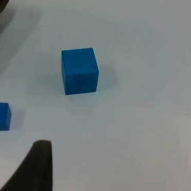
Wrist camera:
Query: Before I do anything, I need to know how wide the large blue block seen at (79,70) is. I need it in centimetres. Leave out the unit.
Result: 5.3
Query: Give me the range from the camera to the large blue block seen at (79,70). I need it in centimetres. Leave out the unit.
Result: 44.9
